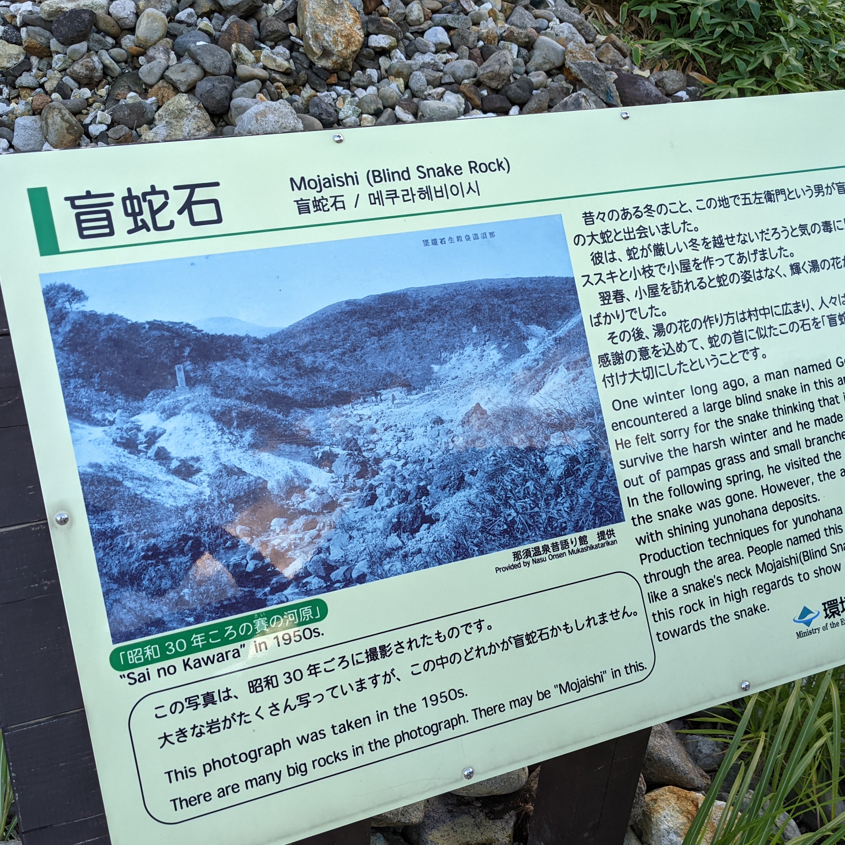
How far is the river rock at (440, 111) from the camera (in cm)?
348.0
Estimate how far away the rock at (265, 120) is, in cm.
340.0
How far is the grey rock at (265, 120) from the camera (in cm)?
340.0
